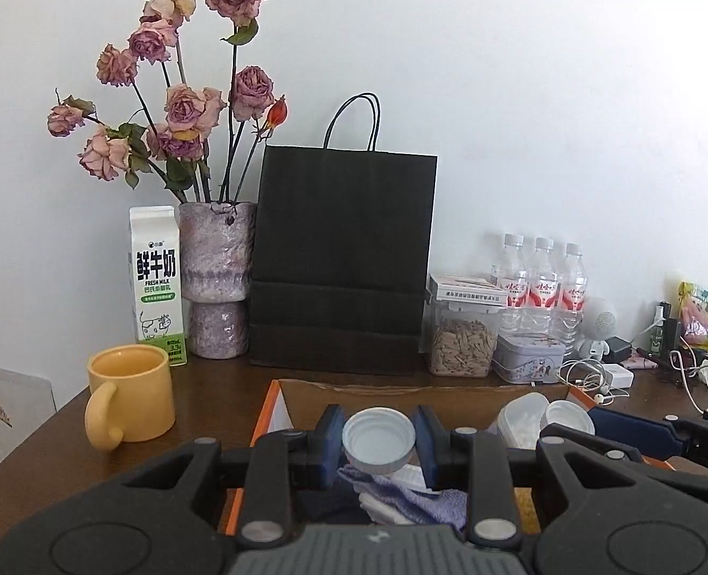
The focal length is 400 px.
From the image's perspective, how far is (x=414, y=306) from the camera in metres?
0.573

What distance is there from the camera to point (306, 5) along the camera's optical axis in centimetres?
59.3

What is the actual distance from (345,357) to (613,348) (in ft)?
1.723

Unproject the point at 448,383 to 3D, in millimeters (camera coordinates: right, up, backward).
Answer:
(140, -143, -573)

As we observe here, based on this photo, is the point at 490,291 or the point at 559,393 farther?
the point at 490,291

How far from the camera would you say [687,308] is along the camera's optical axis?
65.6 cm

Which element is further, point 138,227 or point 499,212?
point 499,212

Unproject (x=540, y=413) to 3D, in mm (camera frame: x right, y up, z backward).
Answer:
(153, -103, -290)

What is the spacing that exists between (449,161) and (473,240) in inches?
5.69

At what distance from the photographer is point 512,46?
60.5cm

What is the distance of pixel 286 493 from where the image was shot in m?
0.069

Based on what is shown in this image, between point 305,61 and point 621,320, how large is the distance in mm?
799

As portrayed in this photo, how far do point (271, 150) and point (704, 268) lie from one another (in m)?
0.967

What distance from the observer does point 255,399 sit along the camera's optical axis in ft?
1.568

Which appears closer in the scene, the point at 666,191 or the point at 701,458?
the point at 701,458

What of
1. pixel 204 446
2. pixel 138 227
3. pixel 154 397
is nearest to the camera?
pixel 204 446

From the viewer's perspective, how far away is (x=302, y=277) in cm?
57.4

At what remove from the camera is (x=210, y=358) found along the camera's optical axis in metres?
0.594

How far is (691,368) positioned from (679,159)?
46.1cm

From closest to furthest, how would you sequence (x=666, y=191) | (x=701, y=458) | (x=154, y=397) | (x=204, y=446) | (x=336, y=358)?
(x=204, y=446) < (x=701, y=458) < (x=154, y=397) < (x=336, y=358) < (x=666, y=191)

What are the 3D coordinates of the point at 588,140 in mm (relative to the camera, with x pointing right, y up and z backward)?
(445, 294, -635)

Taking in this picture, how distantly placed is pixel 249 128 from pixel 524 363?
591mm

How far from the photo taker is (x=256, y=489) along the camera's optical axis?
0.231 feet
